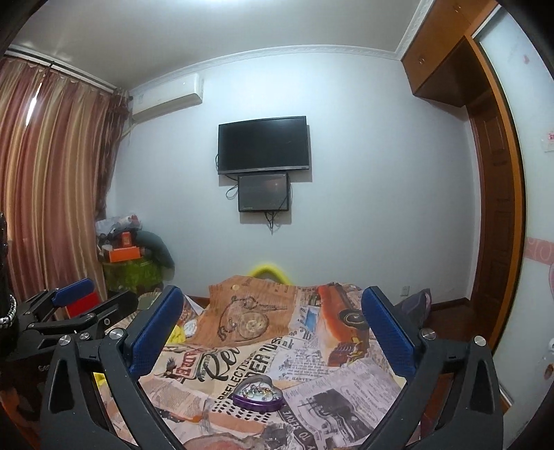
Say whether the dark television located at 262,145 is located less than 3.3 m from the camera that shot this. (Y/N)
Y.
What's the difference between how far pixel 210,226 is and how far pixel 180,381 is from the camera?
1.41 m.
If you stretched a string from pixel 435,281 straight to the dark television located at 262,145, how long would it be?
1.98 m.
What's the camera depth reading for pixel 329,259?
1.67 m.
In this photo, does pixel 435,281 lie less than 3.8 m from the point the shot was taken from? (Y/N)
Y.
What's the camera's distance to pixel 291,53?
1.55 m.
